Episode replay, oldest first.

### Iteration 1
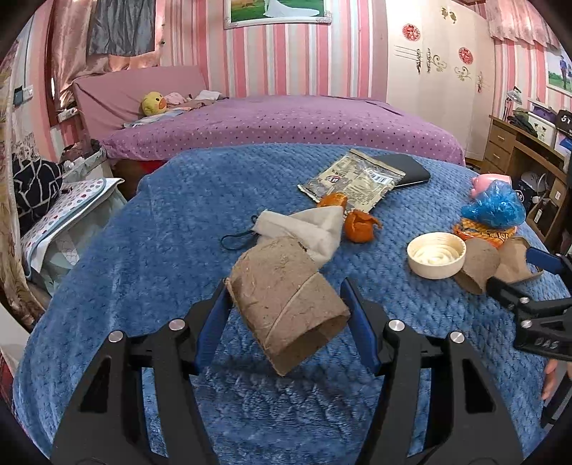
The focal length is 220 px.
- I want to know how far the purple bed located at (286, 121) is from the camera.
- ~890 millimeters
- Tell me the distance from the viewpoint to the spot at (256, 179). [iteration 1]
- ~315 millimeters
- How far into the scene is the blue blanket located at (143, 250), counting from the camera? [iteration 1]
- ~201 millimeters

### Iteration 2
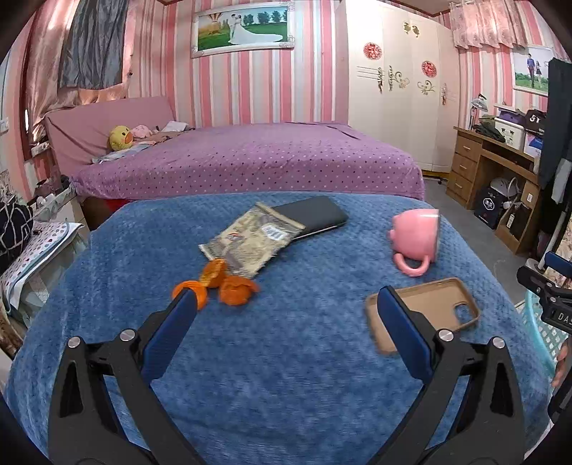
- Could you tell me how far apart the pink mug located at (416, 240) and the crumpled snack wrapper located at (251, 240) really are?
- ~227 millimeters
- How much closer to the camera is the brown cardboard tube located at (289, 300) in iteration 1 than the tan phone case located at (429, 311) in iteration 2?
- 110 millimeters
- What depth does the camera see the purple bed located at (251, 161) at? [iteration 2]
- ~930 millimeters
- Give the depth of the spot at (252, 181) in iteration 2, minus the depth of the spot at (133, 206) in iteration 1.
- 687 millimeters
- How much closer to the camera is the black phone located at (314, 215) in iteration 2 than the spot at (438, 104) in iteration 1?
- 1348 millimeters
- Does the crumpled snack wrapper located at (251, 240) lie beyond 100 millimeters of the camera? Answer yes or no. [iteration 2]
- yes
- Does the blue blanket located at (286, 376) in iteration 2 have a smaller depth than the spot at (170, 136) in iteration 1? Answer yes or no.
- yes
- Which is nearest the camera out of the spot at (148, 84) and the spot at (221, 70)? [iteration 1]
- the spot at (148, 84)
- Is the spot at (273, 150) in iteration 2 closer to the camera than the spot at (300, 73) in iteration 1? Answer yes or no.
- yes
